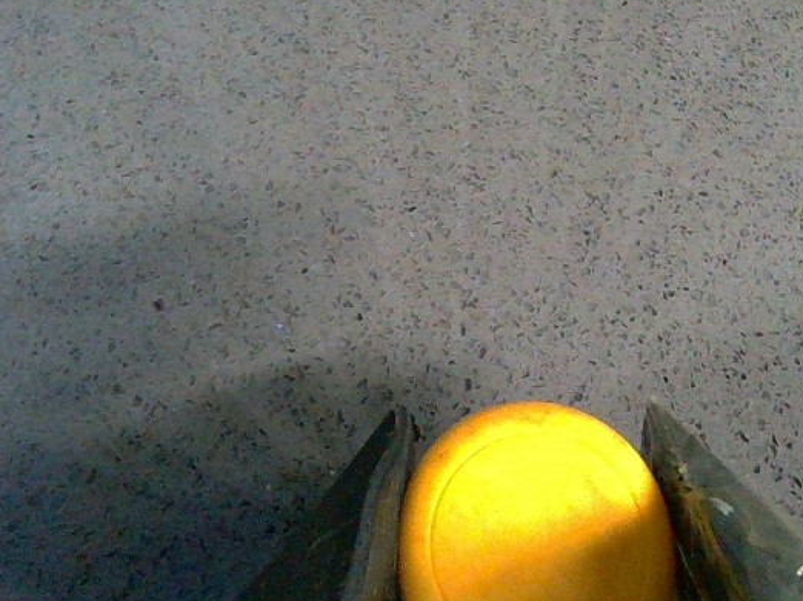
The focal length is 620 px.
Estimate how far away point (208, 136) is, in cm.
20.2
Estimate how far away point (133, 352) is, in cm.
16.3
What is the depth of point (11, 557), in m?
0.14
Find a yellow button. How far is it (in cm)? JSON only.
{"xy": [537, 535], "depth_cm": 7.7}
